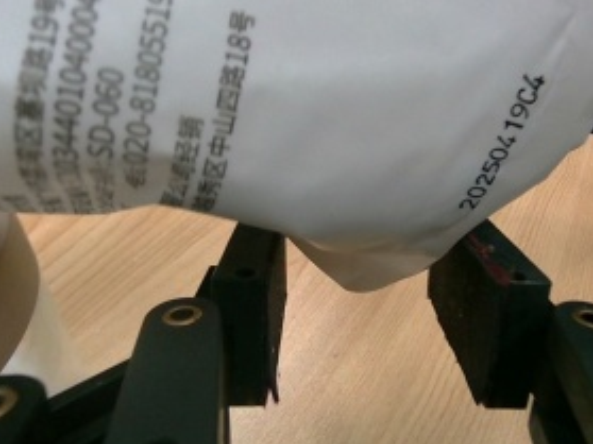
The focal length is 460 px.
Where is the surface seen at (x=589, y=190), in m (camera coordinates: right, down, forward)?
(0.176, -0.019, 0.268)

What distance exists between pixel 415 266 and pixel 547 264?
6.46 inches

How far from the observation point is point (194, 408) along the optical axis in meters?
0.053

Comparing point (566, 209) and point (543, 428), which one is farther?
point (566, 209)

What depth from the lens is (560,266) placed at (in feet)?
0.698

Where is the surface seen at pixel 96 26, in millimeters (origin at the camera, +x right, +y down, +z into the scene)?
(-27, -26, 62)

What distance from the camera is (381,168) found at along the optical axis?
63 mm

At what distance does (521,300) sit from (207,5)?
6.4 centimetres

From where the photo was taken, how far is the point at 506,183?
0.070 m

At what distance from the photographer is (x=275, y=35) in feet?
0.215

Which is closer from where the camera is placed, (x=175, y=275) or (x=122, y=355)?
(x=122, y=355)

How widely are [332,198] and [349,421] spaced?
0.365 ft

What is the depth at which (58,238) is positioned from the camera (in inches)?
8.61

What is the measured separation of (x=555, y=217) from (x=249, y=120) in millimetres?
229

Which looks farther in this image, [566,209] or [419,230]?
[566,209]

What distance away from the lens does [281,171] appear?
2.41 inches

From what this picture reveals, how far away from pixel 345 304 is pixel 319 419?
52 millimetres

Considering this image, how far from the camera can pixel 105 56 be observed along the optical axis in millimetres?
63

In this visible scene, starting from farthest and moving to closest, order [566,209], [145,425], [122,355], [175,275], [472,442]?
[566,209] > [175,275] > [122,355] > [472,442] > [145,425]

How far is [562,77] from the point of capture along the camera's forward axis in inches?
2.39

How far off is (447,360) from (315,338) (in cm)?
5.0

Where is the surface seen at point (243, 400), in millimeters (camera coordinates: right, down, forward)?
(-9, 30, 78)

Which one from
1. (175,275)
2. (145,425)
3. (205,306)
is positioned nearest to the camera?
(145,425)
